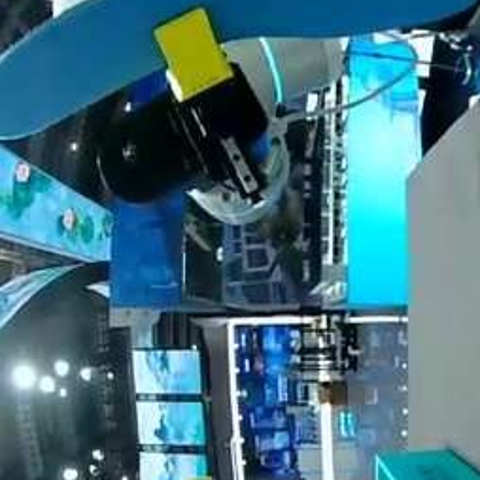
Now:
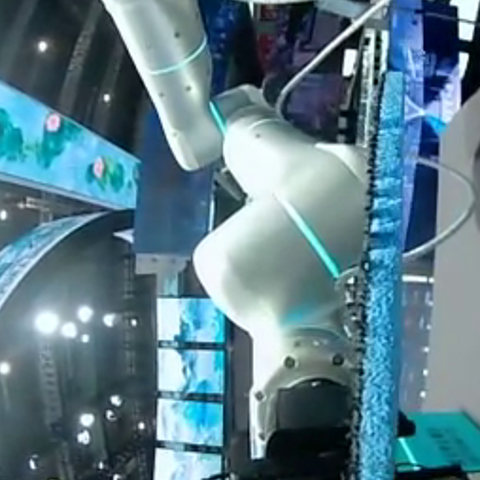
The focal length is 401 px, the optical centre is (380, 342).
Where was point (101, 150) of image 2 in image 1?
[70, 201]
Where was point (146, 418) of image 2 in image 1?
[129, 472]
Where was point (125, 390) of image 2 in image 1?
[107, 444]
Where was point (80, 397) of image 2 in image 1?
[61, 453]
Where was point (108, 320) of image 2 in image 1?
[85, 374]
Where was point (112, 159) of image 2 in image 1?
[81, 211]
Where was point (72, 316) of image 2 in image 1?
[49, 370]
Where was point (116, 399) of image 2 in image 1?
[98, 454]
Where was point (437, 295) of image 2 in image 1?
[412, 339]
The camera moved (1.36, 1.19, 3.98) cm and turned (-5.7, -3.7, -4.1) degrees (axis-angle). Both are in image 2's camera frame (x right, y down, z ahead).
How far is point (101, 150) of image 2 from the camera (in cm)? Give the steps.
Match in image 1: (70, 201)
Lens distortion: too large to triangulate
Depth ≈ 388.5 cm
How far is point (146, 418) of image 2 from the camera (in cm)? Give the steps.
Match in image 1: (129, 472)
Lens distortion: too large to triangulate
Depth ≈ 586.3 cm
